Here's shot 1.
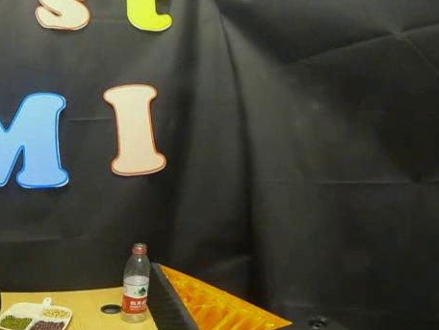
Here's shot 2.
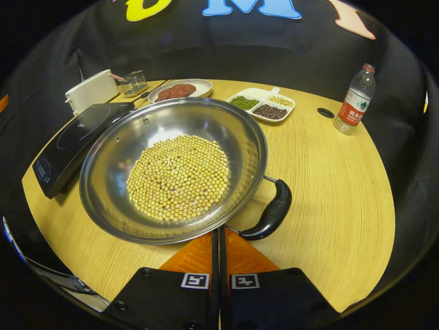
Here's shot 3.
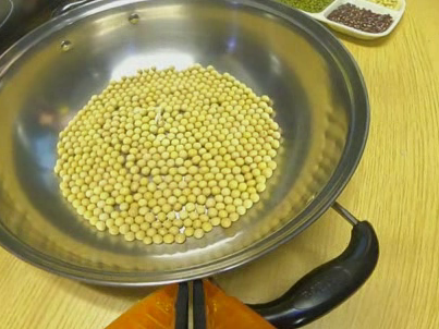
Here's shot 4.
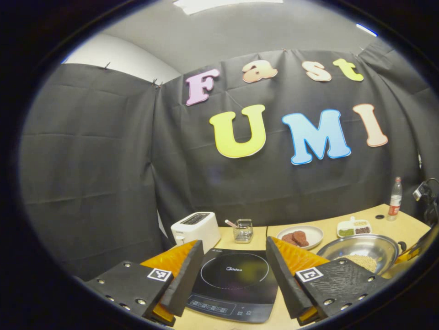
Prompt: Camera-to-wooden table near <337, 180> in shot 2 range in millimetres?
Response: Its depth is about 222 millimeters.

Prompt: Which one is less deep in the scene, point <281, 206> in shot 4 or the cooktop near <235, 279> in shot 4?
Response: The cooktop near <235, 279> in shot 4 is the nearer one.

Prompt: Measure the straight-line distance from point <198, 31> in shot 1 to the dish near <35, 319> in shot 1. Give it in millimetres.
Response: It comes to 1141 millimeters.

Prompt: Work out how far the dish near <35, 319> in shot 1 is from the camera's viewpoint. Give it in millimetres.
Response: 535 millimeters from the camera.

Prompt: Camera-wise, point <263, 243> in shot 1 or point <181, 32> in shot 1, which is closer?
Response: Point <263, 243> in shot 1 is closer.

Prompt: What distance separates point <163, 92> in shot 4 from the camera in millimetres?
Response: Approximately 1163 millimeters.

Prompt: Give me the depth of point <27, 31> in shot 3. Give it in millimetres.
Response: It's roughly 322 millimeters from the lens.

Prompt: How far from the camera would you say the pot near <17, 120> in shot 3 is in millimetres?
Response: I'd estimate 227 millimeters.

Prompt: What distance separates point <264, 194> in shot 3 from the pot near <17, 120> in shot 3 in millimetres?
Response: Approximately 188 millimeters.

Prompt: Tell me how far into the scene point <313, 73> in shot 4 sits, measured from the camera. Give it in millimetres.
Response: Approximately 662 millimeters.

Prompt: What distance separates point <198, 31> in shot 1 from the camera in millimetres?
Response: About 1053 millimeters.

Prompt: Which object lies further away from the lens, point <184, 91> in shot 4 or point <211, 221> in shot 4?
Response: My answer is point <184, 91> in shot 4.

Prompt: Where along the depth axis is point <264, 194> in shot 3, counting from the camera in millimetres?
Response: About 220 millimeters from the camera.

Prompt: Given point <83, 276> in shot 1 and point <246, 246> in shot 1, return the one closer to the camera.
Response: Point <83, 276> in shot 1, I think.

